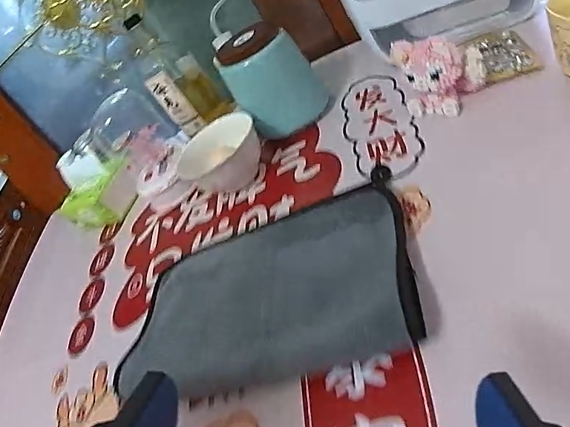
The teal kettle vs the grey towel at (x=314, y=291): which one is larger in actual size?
The grey towel
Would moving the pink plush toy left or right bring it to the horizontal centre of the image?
Left
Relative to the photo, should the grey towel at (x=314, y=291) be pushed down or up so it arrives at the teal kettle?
Up
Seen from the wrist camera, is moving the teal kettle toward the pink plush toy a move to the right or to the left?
Right
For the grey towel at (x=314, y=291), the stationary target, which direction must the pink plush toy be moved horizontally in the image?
Left
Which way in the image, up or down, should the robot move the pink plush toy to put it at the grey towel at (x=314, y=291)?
Down
